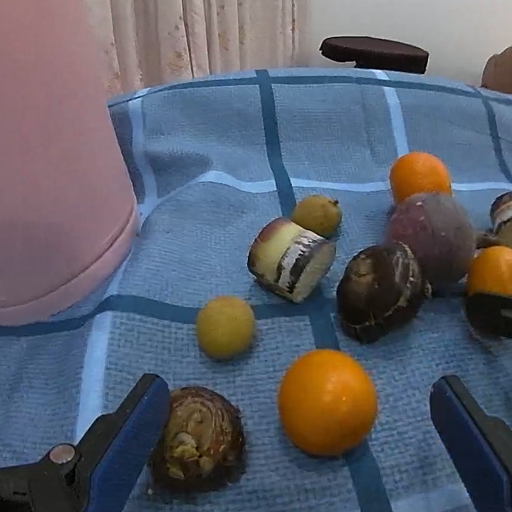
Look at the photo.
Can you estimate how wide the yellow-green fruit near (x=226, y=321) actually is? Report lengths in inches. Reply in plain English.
Edge to edge, the yellow-green fruit near (x=226, y=321) spans 1.0 in.
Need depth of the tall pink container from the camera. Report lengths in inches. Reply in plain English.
Seen from the camera, the tall pink container lies at a depth of 5.7 in.
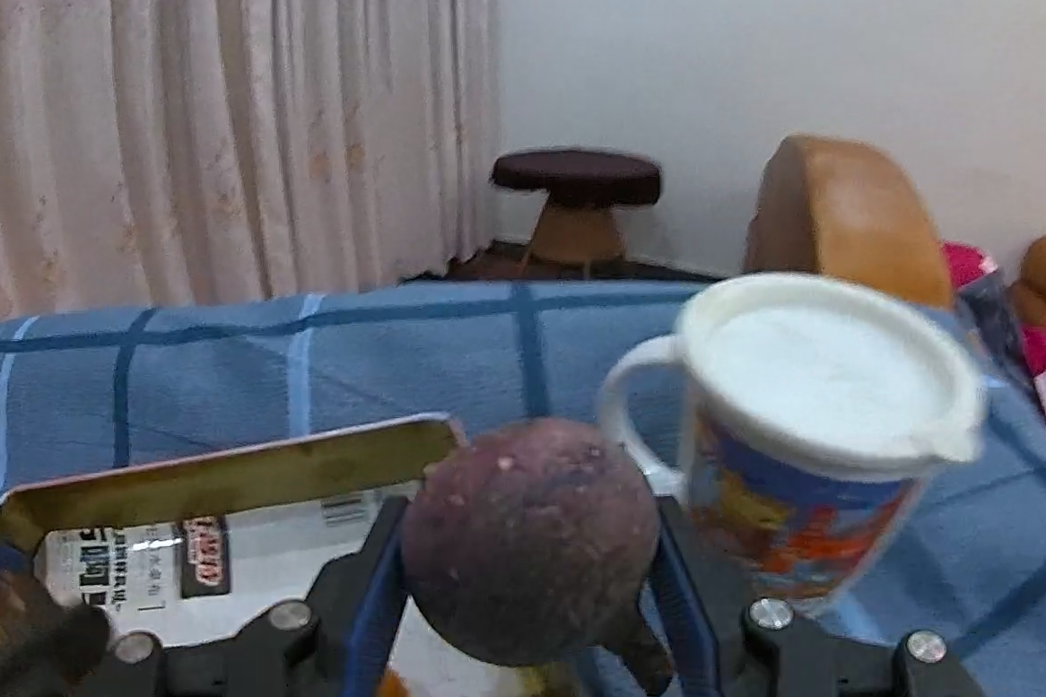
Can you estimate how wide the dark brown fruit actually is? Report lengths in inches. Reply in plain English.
Edge to edge, the dark brown fruit spans 1.8 in.
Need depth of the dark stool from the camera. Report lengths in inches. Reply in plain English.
Seen from the camera, the dark stool lies at a depth of 70.0 in.
